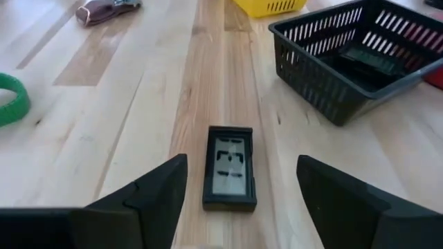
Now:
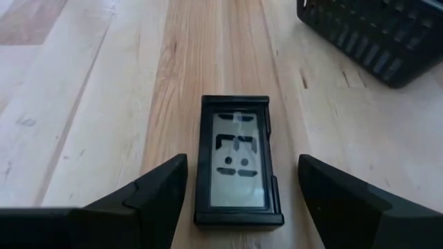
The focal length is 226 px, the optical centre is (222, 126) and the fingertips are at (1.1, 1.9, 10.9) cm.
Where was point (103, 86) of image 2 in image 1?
[139, 116]
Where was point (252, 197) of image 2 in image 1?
[238, 189]
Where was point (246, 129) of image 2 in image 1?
[236, 148]
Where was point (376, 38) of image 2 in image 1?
[322, 94]
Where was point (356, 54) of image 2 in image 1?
[314, 102]
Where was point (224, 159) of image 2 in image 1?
[222, 166]
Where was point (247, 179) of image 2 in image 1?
[236, 178]
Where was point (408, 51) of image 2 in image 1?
[339, 103]
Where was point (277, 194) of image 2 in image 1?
[254, 188]
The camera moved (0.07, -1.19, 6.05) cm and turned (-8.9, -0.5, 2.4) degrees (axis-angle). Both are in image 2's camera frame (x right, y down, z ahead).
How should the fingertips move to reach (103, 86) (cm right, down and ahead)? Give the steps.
In image 1: (139, 116)
Lens distortion: small
With the camera's turn undone = (139, 116) rotated by (8.9, 0.5, -2.4) degrees = (139, 84)
Disparity in x = 139 − 103 = 36 px
Pixels from centre = 139 − 222 = -83 px
Depth = (focal length × move right − pixels from centre × move ahead) / disparity = (226 × 0.07 − (-83) × 6.05) / 36 = (15.82 − (-502.15)) / 36 = 517.97 / 36 = 14.4 cm
Right of the camera = (x − centre x) × depth / focal length = (103 − 222) × 14.4 / 226 = -7.6 cm
Down from the camera = (y − centre y) × depth / focal length = (86 − 126) × 14.4 / 226 = -2.5 cm
From the fingertips = (right, down, depth) − fingertips = (-7.6, -2.5, 14.4) − (1.1, 1.9, 10.9) = (-8.7, -4.4, 3.5) cm
Would closing now pinch that exact spot? no
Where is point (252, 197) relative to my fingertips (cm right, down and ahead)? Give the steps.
In image 1: (238, 189)
Lens distortion: small
With the camera's turn undone = (238, 189) rotated by (8.9, 0.5, -2.4) degrees = (241, 152)
Disparity in y = 152 − 197 = -45 px
Pixels from centre = 152 − 126 = 26 px
Depth = (focal length × move down − pixels from centre × move ahead) / disparity = (226 × (-1.19) − 26 × 6.05) / (-45) = (-268.94 − 157.3) / (-45) = -426.24 / (-45) = 9.5 cm
Right of the camera = (x − centre x) × depth / focal length = (252 − 222) × 9.5 / 226 = 1.3 cm
Down from the camera = (y − centre y) × depth / focal length = (197 − 126) × 9.5 / 226 = 3.0 cm
From the fingertips = (right, down, depth) − fingertips = (1.3, 3.0, 9.5) − (1.1, 1.9, 10.9) = (0.2, 1.1, -1.4) cm
Would closing now pinch that exact spot? yes
